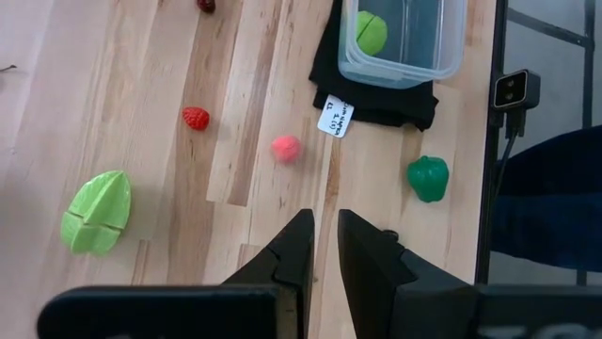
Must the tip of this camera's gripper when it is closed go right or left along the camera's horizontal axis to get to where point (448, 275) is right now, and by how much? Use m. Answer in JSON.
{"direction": "right", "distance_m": 0.019}

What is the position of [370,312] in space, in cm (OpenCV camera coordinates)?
(1.6, 3.4, 7.4)

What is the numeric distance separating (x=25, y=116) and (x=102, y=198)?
11.7 cm

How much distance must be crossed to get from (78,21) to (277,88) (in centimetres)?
21.0

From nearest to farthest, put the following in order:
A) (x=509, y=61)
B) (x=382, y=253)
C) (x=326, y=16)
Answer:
(x=382, y=253) < (x=326, y=16) < (x=509, y=61)

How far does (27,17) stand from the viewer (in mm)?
292

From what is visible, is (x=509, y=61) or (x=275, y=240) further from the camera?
(x=509, y=61)

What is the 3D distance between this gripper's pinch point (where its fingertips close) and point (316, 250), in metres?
0.26

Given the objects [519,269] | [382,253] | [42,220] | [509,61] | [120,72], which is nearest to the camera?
[382,253]

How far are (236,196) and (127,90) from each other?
15.6 cm

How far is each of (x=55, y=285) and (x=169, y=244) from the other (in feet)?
0.34

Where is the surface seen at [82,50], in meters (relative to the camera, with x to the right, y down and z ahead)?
(-0.222, -0.123, 0.303)

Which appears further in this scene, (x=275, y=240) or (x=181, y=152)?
(x=181, y=152)

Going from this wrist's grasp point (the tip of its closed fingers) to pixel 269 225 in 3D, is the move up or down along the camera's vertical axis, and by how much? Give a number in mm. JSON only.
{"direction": "down", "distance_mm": 40}

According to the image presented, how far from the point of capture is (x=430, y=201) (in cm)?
37.5

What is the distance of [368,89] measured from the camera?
370mm

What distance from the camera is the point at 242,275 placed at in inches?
2.43

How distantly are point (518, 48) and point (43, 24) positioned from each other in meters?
1.91

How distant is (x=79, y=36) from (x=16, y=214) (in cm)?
18.2

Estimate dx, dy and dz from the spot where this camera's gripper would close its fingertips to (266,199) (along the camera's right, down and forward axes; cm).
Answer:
(-5.1, 1.1, 23.4)

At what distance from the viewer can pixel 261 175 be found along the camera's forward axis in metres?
0.34

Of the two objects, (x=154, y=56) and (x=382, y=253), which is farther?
(x=154, y=56)

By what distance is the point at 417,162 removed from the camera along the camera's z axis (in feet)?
1.22

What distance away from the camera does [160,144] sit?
31.7cm

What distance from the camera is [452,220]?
410 millimetres

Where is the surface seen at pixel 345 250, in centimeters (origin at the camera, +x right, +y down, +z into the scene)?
(1.3, 2.4, 9.3)

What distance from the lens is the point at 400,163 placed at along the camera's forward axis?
39.3 cm
